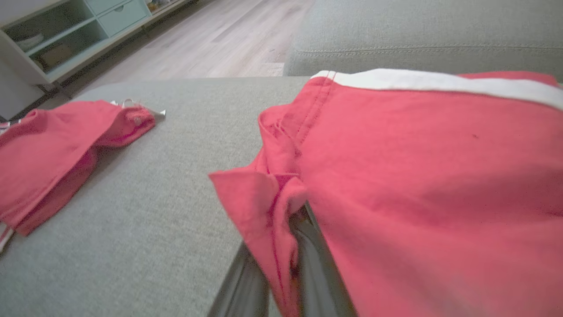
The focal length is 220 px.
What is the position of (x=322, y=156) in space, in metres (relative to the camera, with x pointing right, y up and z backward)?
(0.028, 0.015, -0.152)

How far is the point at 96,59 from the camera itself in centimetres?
178.4

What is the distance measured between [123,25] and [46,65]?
0.613 meters

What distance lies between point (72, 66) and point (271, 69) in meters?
1.496

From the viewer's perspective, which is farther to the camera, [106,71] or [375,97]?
[106,71]

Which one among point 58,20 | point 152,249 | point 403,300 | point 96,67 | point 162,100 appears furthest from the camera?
point 96,67

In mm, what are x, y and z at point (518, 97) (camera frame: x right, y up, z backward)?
(175, 59, -151)

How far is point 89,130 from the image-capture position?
231 millimetres

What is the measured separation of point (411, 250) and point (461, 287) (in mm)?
25

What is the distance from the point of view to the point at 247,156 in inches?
7.07

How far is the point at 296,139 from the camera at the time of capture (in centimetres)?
15.9

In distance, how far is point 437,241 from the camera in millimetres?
110

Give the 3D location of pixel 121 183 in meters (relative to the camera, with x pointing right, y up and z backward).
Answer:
(-0.145, -0.006, -0.194)

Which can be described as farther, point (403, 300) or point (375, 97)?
point (375, 97)

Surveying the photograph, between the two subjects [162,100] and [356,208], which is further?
[162,100]

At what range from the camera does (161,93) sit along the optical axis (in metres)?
0.313

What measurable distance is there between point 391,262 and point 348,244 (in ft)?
0.071

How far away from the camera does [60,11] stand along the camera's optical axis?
1.393 m

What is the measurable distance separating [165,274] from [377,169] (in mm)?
148

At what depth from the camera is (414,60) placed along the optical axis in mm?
339

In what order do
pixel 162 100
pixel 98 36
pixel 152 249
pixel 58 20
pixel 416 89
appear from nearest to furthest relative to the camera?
pixel 152 249
pixel 416 89
pixel 162 100
pixel 58 20
pixel 98 36

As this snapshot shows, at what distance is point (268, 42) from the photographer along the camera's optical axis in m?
1.302

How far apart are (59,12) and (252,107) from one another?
2.197 m
